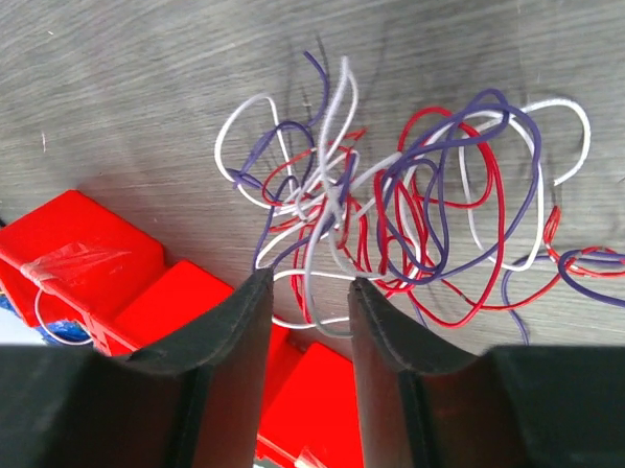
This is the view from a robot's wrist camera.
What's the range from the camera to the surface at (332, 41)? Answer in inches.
about 6.3 inches
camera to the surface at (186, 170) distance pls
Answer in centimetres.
about 25.6 centimetres
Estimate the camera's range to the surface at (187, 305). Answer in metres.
about 0.294 metres
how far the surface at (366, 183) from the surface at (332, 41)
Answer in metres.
about 0.064 metres
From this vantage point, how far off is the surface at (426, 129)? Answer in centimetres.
about 16.2 centimetres
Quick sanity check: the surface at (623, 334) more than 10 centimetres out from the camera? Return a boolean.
true
